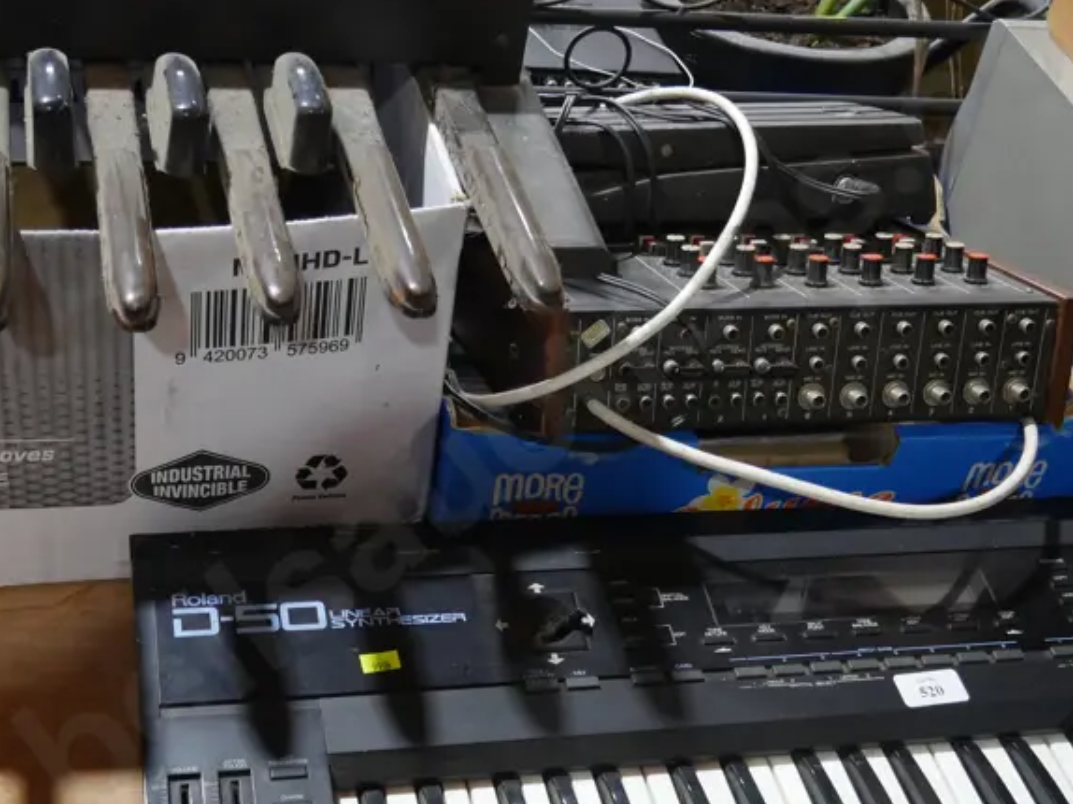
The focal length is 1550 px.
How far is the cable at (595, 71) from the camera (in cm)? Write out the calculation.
Edge pixels: (561, 58), (633, 57)
True size ≈ 5.4 cm
Size in the image = √((633 - 561)² + (58 - 57)²) = 72 px
Depth = focal length × true size / size in the image = 1550 × 5.4 / 72 = 116.2 cm
